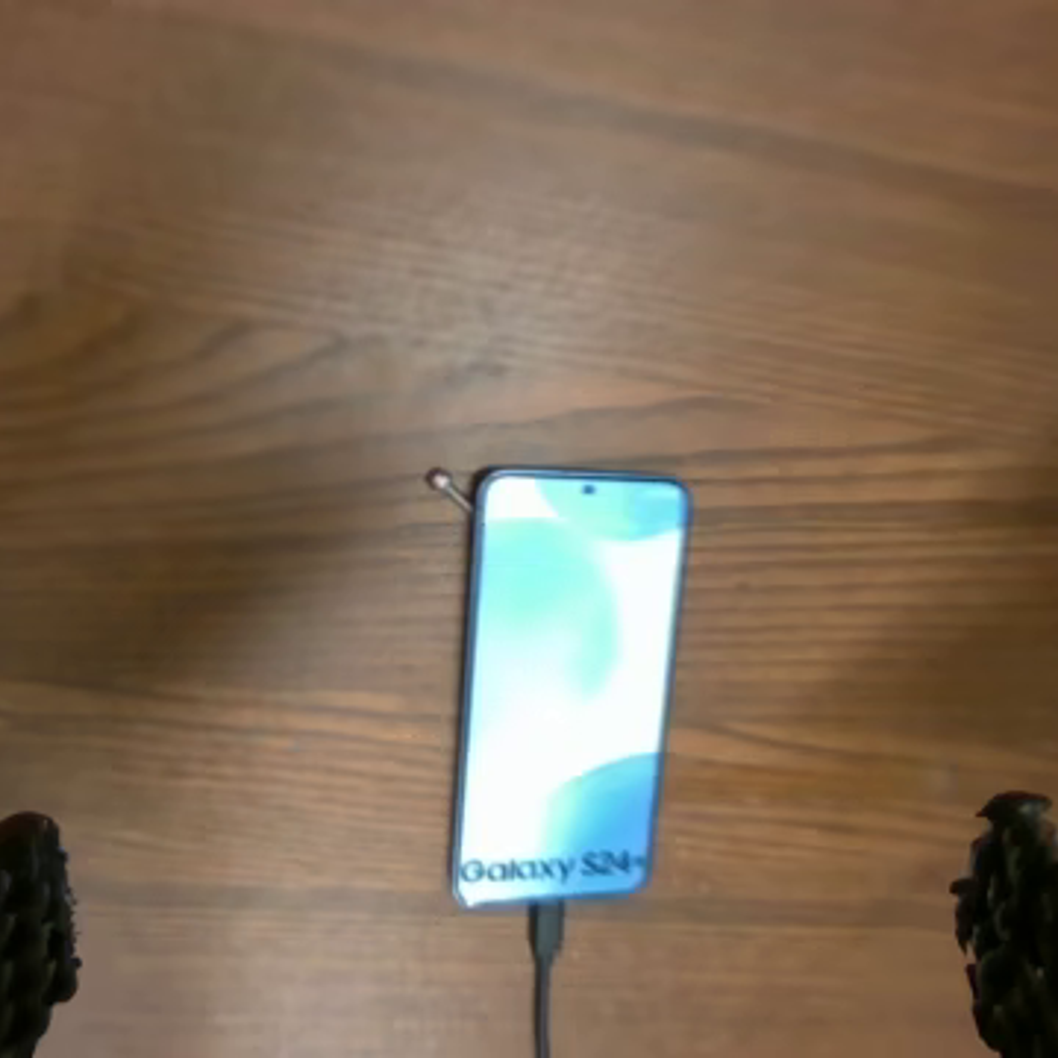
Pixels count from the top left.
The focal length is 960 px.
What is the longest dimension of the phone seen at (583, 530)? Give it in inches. About 6.2 in, I think.
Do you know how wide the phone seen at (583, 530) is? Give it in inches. Close to 2.9 in.
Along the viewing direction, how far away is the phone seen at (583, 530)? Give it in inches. 12.8 in from the camera.
